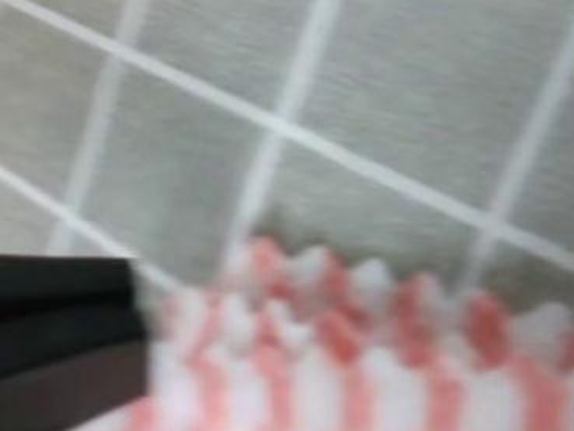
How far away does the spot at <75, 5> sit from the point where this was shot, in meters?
Looks like 0.207 meters.

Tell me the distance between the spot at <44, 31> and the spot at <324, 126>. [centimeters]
That's roughly 8.2 centimeters.

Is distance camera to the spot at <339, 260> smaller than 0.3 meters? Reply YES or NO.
YES

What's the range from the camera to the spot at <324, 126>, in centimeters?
Roughly 16.4 centimeters from the viewpoint.

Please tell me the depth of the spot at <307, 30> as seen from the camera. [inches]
About 6.6 inches from the camera.

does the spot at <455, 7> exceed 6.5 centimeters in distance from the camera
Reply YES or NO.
YES

